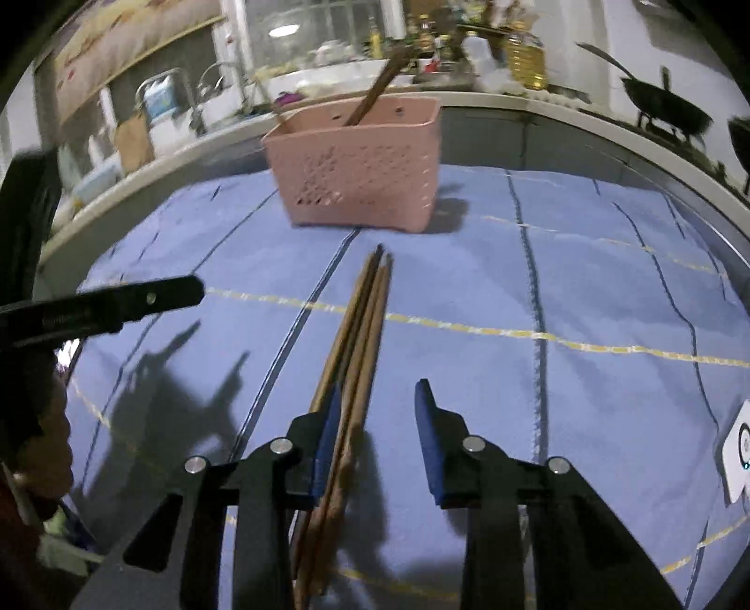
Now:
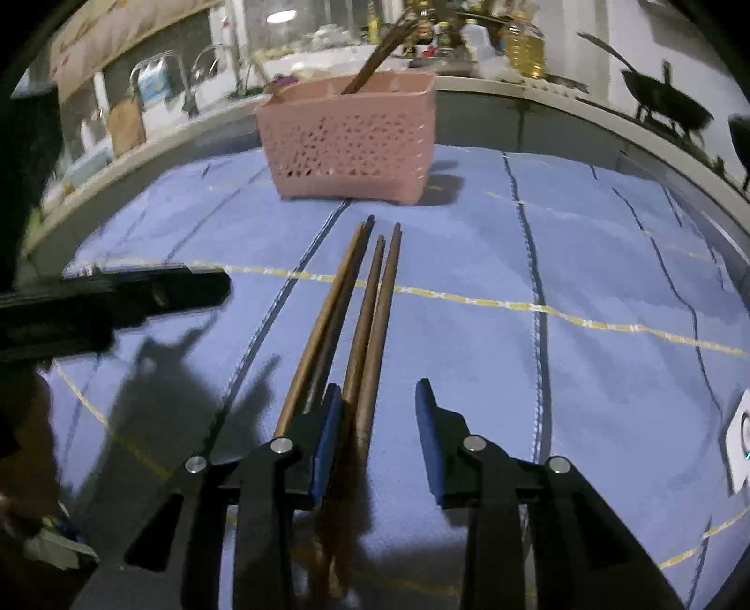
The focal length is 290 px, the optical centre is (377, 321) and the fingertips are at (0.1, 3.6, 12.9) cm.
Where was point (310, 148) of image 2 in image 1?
[319, 177]
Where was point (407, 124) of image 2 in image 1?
[412, 154]
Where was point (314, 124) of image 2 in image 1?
[322, 154]
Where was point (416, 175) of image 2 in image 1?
[422, 203]
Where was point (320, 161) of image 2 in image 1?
[329, 190]
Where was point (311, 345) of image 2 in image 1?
[326, 376]
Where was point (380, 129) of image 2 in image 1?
[387, 160]
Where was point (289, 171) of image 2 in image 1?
[299, 200]
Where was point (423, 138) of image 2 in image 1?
[429, 168]
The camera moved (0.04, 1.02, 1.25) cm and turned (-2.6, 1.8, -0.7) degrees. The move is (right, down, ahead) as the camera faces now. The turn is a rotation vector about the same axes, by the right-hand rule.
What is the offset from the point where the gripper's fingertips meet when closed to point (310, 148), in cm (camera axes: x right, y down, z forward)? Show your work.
In image 1: (319, 177)
Lens distortion: too large to triangulate
Depth ≈ 22.1 cm
Right of the camera ≈ -6.1 cm
Down from the camera ≈ -15.6 cm
Offset = (right, down, depth) - fingertips = (-6.1, -15.6, 22.1) - (0.1, 3.6, 12.9) = (-6.2, -19.2, 9.2) cm
Between the fingers? no
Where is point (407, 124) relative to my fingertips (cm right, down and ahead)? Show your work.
In image 1: (412, 154)
Lens distortion: too large to triangulate
Depth ≈ 18.5 cm
Right of the camera ≈ 2.3 cm
Down from the camera ≈ -15.3 cm
Offset = (right, down, depth) - fingertips = (2.3, -15.3, 18.5) - (0.1, 3.6, 12.9) = (2.2, -18.9, 5.6) cm
Between the fingers? no
